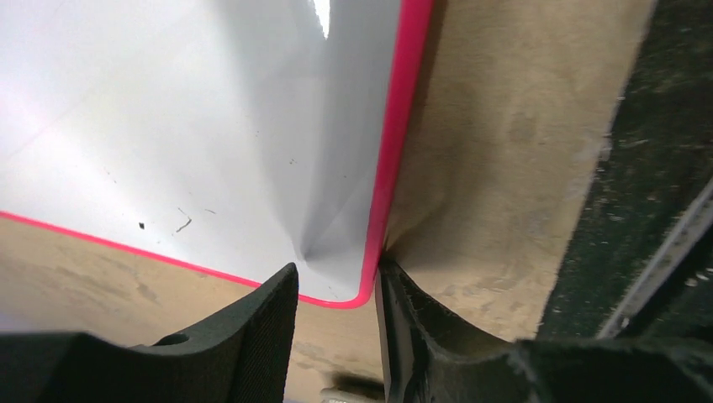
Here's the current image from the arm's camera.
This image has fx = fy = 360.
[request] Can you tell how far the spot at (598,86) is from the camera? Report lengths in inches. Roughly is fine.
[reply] 3 in.
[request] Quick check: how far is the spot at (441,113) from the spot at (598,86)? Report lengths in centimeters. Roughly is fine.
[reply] 3 cm.
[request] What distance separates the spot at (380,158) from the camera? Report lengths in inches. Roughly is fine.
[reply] 4 in.
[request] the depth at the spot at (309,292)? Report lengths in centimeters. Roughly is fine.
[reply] 19 cm.
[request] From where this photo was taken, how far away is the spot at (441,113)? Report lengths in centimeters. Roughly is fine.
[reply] 9 cm.
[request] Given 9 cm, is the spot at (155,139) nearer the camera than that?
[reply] Nope.
